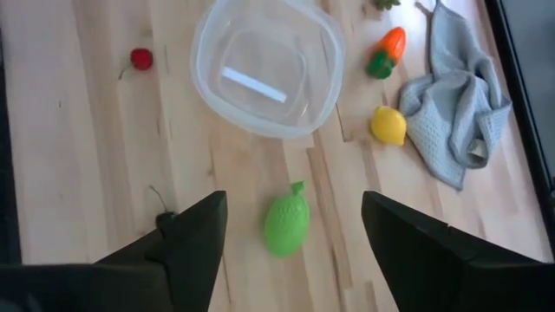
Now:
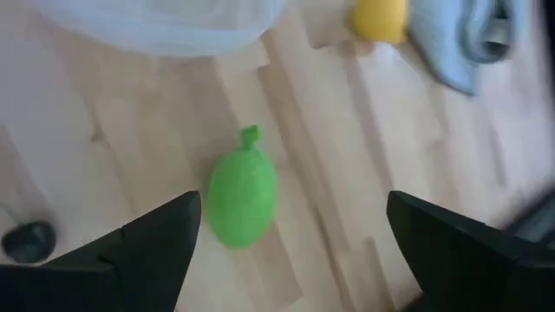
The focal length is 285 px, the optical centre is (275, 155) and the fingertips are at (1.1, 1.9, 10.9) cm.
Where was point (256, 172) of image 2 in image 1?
[298, 208]
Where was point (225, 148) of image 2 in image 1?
[279, 193]
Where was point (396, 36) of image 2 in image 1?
[400, 141]
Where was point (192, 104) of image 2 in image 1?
[265, 163]
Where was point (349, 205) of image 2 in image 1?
[356, 252]
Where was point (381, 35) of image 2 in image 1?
[388, 139]
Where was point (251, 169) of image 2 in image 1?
[295, 206]
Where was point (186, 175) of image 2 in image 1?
[253, 205]
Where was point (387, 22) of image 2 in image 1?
[392, 131]
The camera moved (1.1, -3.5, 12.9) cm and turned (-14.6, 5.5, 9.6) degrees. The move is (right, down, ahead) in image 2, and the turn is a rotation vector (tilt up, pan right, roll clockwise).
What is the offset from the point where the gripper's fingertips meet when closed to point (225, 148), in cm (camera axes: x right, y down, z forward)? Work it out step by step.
Same point in image 1: (279, 193)
Lens distortion: small
Without the rotation = (279, 193) rotated by (14.6, -5.5, -9.6) degrees = (252, 121)
Disparity in x = 252 - 225 = 27 px
Pixels from centre = 252 - 275 = -23 px
Depth = (focal length · move right - pixels from centre · move ahead) / disparity = (285 · 1.1 - (-23) · 12.9) / 27 = (313.5 - (-296.7)) / 27 = 610.2 / 27 = 22.6 cm
Right of the camera = (x - centre x) · depth / focal length = (225 - 275) · 22.6 / 285 = -4.0 cm
Down from the camera = (y - centre y) · depth / focal length = (148 - 155) · 22.6 / 285 = -0.6 cm
From the fingertips = (right, down, depth) - fingertips = (-4.0, -0.6, 22.6) - (1.1, 1.9, 10.9) = (-5.1, -2.5, 11.7) cm
Would closing now pinch that exact spot? no
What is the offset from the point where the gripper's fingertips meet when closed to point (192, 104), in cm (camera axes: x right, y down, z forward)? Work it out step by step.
Same point in image 1: (265, 163)
Lens distortion: small
Without the rotation = (265, 163) rotated by (14.6, -5.5, -9.6) degrees = (232, 93)
Disparity in x = 232 - 192 = 40 px
Pixels from centre = 232 - 275 = -43 px
Depth = (focal length · move right - pixels from centre · move ahead) / disparity = (285 · 1.1 - (-43) · 12.9) / 40 = (313.5 - (-554.7)) / 40 = 868.2 / 40 = 21.7 cm
Right of the camera = (x - centre x) · depth / focal length = (192 - 275) · 21.7 / 285 = -6.3 cm
Down from the camera = (y - centre y) · depth / focal length = (104 - 155) · 21.7 / 285 = -3.9 cm
From the fingertips = (right, down, depth) - fingertips = (-6.3, -3.9, 21.7) - (1.1, 1.9, 10.9) = (-7.4, -5.8, 10.8) cm
Would closing now pinch that exact spot? no
